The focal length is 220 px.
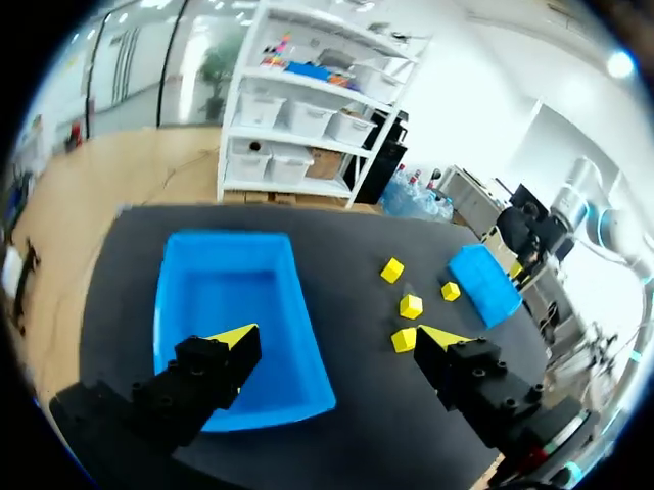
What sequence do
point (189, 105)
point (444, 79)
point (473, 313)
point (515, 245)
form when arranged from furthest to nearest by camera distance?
point (189, 105), point (444, 79), point (515, 245), point (473, 313)

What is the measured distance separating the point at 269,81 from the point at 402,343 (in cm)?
185.6

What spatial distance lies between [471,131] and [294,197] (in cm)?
242.4

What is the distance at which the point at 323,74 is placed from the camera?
1066 mm

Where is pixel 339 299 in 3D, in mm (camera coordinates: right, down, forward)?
(4, 81, 344)

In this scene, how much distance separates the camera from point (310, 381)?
0.209 meters

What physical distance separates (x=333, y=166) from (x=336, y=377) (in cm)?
173.2

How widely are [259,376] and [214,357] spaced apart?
0.202 m

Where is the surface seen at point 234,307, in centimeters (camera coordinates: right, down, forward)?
(-14.1, 8.0, 26.5)

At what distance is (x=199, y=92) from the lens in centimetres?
176.7

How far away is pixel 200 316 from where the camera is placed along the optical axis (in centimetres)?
23.4

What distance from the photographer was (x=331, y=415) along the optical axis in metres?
0.211

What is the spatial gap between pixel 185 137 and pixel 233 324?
2786 millimetres

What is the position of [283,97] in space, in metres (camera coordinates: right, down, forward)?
(-0.431, -1.228, 1.379)

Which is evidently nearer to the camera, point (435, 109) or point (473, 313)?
point (473, 313)

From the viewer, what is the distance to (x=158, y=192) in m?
1.227

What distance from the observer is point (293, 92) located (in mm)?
1374

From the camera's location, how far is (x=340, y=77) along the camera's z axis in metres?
1.165

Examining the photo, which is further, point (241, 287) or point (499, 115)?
point (499, 115)

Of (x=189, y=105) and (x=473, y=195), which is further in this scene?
(x=473, y=195)

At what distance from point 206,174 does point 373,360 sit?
194.6 centimetres

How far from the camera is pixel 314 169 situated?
1708 mm

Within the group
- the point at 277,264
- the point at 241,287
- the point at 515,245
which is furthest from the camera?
the point at 515,245
